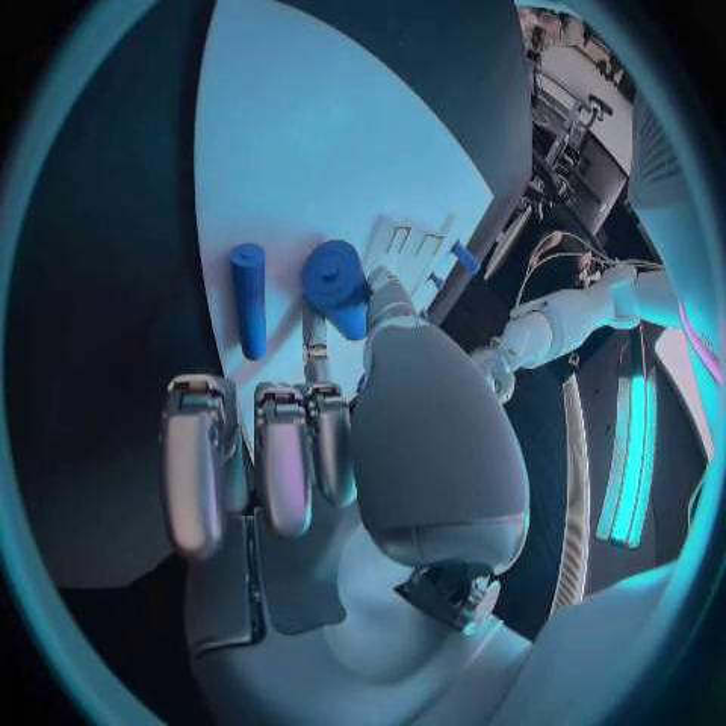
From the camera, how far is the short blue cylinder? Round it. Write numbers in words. four inches
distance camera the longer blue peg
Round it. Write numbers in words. three inches
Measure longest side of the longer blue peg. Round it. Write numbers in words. two inches
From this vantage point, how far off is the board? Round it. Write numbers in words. three inches
